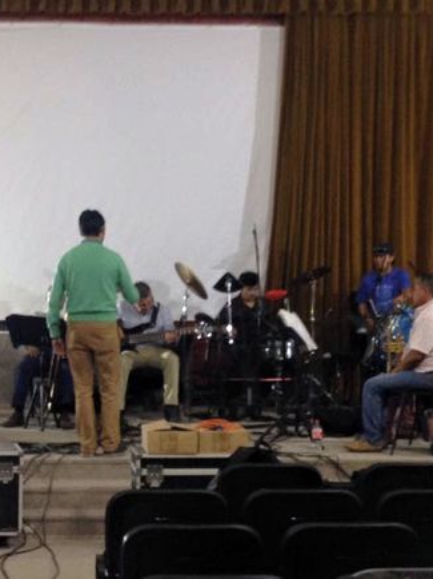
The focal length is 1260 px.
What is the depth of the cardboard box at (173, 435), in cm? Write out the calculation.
Edges: (140, 437), (198, 437)
Actual size ≈ 32.9 cm
Apparent size = 198 − 140 = 58 px
Depth = focal length × actual size ÷ apparent size = 1260 × 32.9 ÷ 58 = 714.7 cm
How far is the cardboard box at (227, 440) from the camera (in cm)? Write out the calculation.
Edges: (198, 441), (251, 442)
Actual size ≈ 30.7 cm
Apparent size = √((251 − 198)² + (442 − 441)²) = 53 px
Depth = focal length × actual size ÷ apparent size = 1260 × 30.7 ÷ 53 = 729.8 cm
